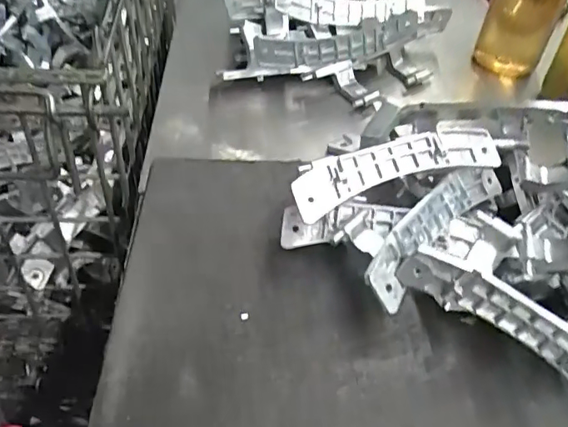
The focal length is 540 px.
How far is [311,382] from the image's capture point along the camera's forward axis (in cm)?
32.3

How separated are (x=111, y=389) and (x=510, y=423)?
0.769 feet

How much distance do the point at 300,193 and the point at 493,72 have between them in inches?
13.85

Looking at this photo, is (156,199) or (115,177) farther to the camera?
(115,177)

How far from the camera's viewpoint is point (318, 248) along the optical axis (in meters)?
0.383

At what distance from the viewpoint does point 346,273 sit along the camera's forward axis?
374mm

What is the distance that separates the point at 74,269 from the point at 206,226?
20.6 centimetres

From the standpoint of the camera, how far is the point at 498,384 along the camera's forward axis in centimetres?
33.1

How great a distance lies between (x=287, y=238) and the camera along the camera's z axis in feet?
1.243

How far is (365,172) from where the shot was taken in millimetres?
362

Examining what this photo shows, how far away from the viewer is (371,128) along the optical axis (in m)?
0.457

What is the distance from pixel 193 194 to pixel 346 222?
131mm

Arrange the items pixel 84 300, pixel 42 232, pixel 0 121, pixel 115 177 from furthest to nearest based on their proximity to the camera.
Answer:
pixel 84 300
pixel 42 232
pixel 115 177
pixel 0 121

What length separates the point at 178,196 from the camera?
428 mm

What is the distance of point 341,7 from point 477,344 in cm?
35.9

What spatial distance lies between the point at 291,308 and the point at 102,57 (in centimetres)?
22.7

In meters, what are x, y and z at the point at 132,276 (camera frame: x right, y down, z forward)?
(-0.107, 0.044, 0.378)

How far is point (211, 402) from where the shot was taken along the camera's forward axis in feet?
1.011

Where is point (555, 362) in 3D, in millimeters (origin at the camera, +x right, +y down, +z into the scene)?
(160, 87, 315)

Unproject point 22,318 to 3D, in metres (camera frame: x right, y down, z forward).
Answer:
(-0.288, 0.116, 0.591)

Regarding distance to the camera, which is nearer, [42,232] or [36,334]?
[42,232]

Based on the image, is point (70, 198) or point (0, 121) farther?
point (70, 198)

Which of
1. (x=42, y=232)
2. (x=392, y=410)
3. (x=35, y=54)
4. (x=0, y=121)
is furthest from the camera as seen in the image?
(x=35, y=54)
